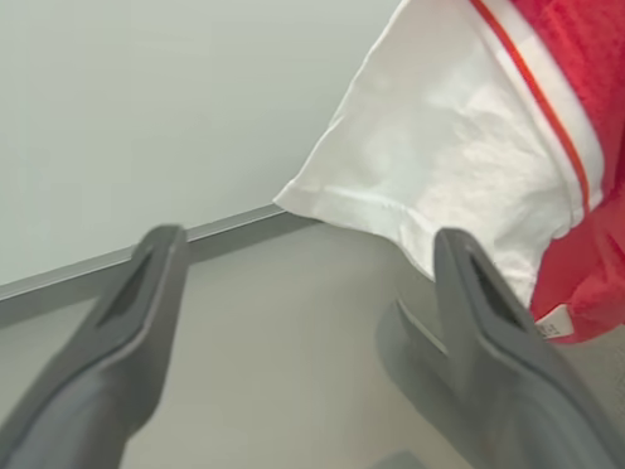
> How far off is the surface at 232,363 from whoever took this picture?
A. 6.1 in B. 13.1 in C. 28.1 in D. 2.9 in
C
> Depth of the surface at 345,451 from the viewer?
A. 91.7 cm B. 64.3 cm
B
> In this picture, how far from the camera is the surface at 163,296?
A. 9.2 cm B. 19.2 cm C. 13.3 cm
A
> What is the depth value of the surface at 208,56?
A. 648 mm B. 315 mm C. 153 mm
A
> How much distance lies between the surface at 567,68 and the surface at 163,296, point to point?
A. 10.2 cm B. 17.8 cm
B
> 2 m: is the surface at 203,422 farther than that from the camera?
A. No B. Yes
A
